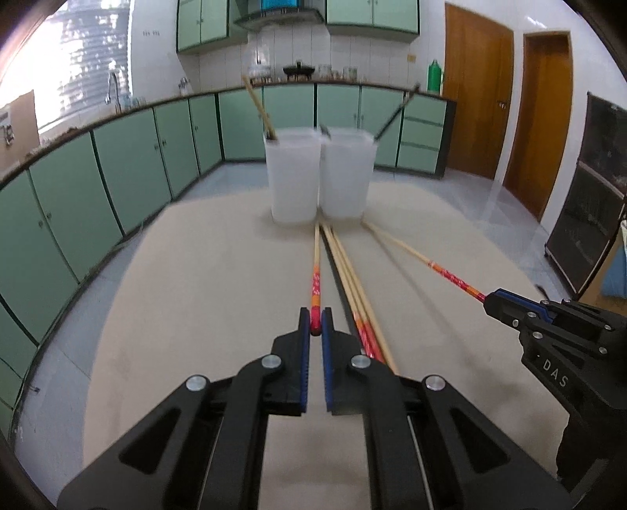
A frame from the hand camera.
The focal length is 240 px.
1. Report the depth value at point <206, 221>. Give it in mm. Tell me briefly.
Approximately 359 millimetres.
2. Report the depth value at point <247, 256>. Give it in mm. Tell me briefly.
Approximately 292 millimetres.
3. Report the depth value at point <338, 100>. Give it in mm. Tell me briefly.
Approximately 1679 millimetres.
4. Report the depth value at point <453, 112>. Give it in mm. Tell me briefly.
Approximately 1516 millimetres.
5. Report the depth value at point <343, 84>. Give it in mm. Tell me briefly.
Approximately 1581 millimetres.
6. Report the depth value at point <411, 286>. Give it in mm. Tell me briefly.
Approximately 254 millimetres.
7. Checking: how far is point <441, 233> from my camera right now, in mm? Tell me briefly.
Maybe 339 millimetres.
